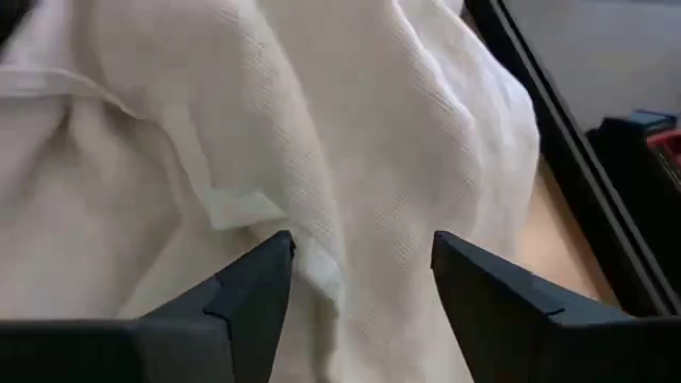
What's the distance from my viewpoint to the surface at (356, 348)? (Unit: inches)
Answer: Somewhere near 5.8in.
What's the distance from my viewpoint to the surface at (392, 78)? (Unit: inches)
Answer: Somewhere near 5.8in.
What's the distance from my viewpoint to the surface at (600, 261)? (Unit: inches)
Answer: Somewhere near 8.3in.
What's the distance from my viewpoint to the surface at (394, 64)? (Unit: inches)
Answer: Somewhere near 5.8in.
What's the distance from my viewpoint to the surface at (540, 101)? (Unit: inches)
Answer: Somewhere near 9.3in.
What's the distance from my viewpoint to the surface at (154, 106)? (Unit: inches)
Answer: Somewhere near 5.9in.
